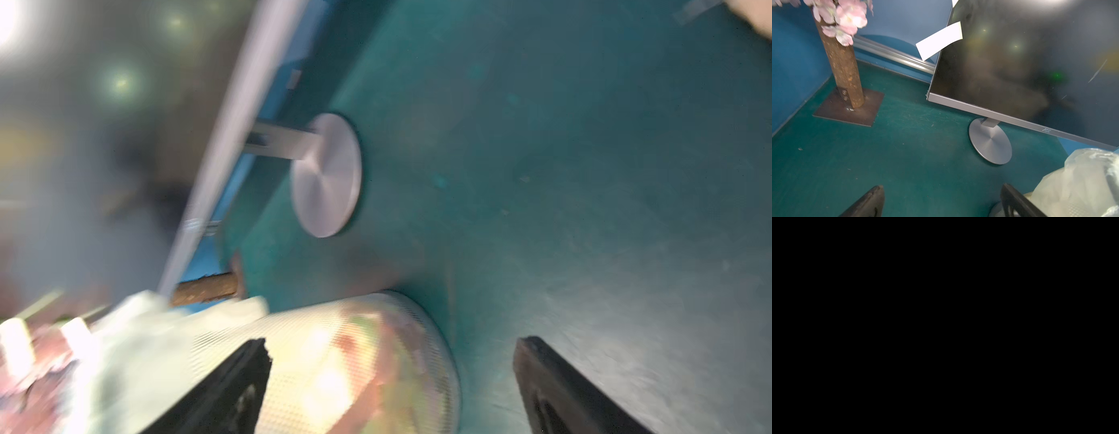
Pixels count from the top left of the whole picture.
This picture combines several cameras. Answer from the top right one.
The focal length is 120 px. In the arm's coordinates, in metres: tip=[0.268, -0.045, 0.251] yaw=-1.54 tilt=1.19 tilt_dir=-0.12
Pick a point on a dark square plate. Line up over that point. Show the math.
Dark square plate: at (834, 111)
Where the gripper would land: (904, 212)
Gap right in the image ≈ -0.236 m
Gap up in the image ≈ 0.209 m
Image right, in the arm's axes = (cos(yaw), sin(yaw)) = (cos(-1.54), sin(-1.54)) = (0.031, -1.000)
Image up, in the arm's axes = (-sin(yaw), cos(yaw)) = (1.000, 0.031)
Move = gap right · image right + gap up · image up = -0.236 · (0.031, -1.000) + 0.209 · (1.000, 0.031) = (0.202, 0.242) m
New position = tip + move = (0.268, -0.045) + (0.202, 0.242) = (0.470, 0.197) m
Distance to move = √(0.202² + 0.242²) = 0.315 m
Already lined up (within 0.02 m)? 0.315 ≥ 0.02, so no
